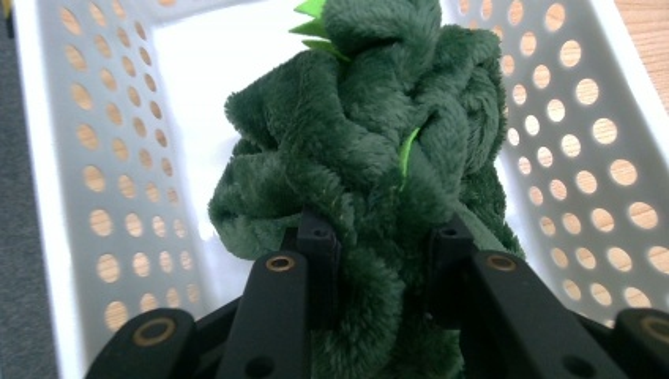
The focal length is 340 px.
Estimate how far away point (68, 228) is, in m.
0.091
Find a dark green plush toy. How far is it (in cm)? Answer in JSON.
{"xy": [370, 122], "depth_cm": 7.8}
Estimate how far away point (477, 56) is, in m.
0.090
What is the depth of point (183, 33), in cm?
17.8
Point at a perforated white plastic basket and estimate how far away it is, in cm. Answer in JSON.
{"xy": [136, 67], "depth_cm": 15.1}
